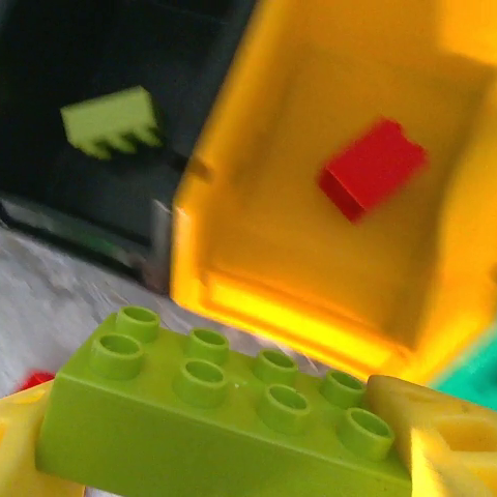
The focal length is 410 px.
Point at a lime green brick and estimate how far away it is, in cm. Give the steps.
Location: (159, 411)
Edges: (56, 379), (409, 481)
Apparent size = sqrt((409 - 56)^2 + (481 - 379)^2) = 367 px
Real size: about 5.7 cm
Depth = focal length * real size / apparent size = 410 * 5.7 / 367 = 6.4 cm
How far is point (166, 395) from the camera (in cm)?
6.5
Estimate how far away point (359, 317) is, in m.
0.215
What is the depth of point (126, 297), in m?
0.240
